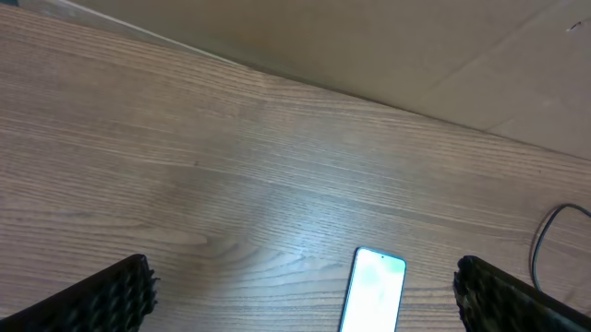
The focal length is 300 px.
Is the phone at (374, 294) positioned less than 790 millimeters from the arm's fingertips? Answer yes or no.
Yes.
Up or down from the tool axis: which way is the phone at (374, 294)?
Down.
